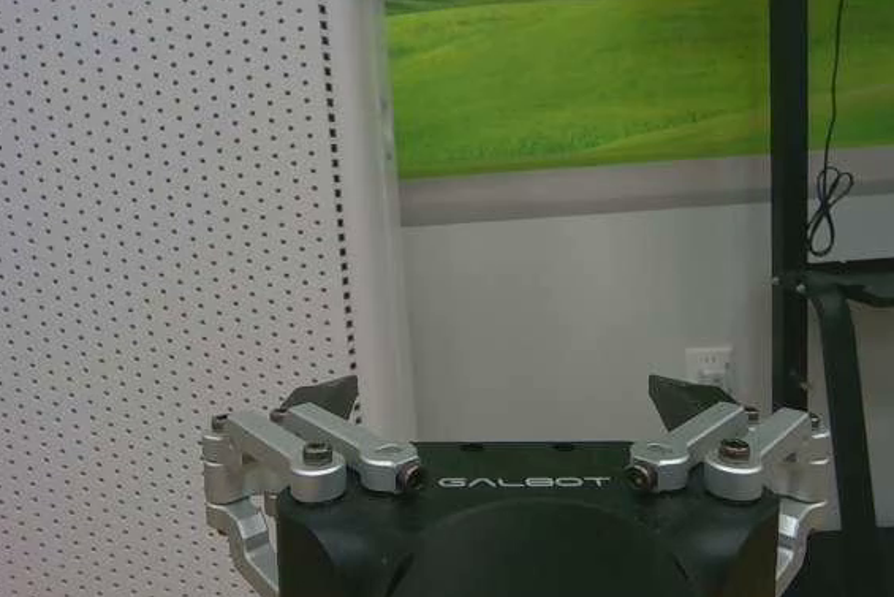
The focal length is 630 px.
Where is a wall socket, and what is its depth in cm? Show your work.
Pixel: (708, 363)
Endpoints: (685, 368), (731, 368)
Size in the image = 731 - 685 = 46 px
Physical size ≈ 8.1 cm
Distance from the camera = focal length × physical size / size in the image = 630 × 8.1 / 46 = 110.9 cm
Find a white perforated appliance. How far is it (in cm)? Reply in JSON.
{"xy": [179, 179], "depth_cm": 58.6}
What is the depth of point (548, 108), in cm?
108.1
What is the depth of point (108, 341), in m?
0.61
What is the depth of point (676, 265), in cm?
111.3
